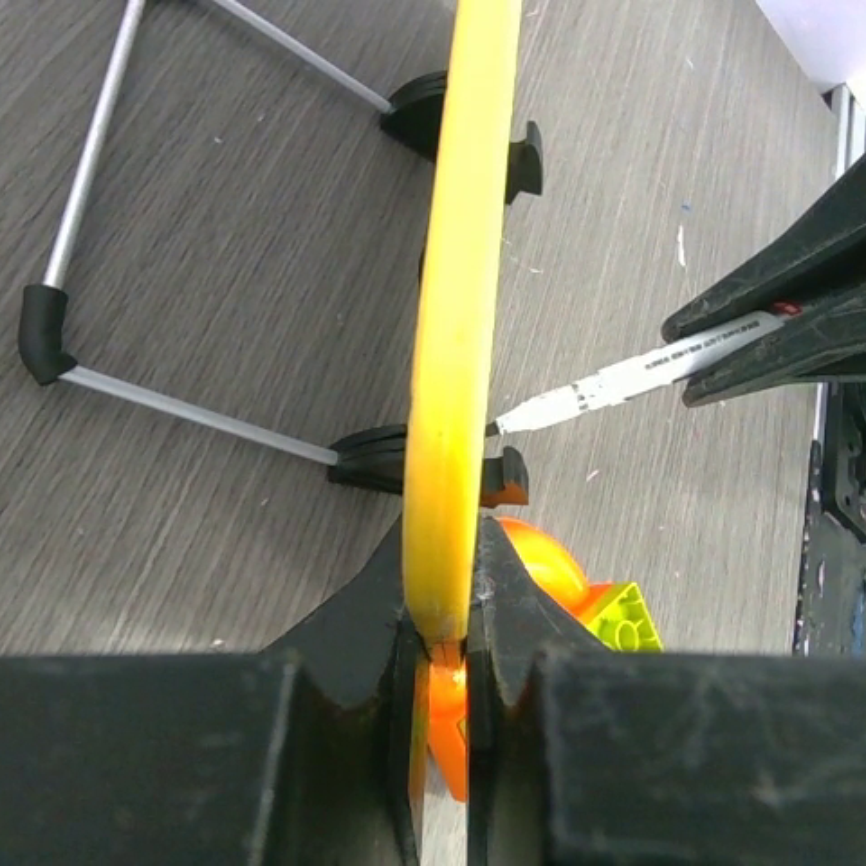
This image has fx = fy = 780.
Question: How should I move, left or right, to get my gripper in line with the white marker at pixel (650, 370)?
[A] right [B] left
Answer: A

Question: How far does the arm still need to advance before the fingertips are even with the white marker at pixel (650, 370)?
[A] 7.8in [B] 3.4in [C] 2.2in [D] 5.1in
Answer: C

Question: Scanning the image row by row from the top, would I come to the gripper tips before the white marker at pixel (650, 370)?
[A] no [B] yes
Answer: A

